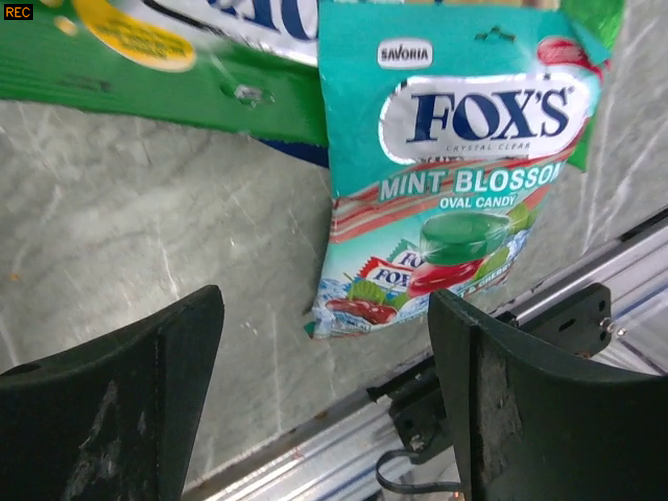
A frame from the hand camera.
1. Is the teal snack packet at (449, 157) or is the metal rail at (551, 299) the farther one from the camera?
Looks like the metal rail.
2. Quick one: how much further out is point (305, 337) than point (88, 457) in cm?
Something like 17.9 centimeters.
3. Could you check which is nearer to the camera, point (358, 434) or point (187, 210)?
It looks like point (187, 210) is nearer.
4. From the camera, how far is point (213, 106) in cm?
Point (213, 106) sits about 12.3 centimeters away.
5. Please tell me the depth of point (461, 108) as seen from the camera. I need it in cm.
Around 16.2 centimeters.
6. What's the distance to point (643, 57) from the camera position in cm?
I'd say 25.7 centimeters.
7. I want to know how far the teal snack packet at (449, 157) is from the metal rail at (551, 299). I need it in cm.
About 20.3 centimeters.
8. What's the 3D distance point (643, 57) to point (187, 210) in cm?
Best guess: 29.0 centimeters.
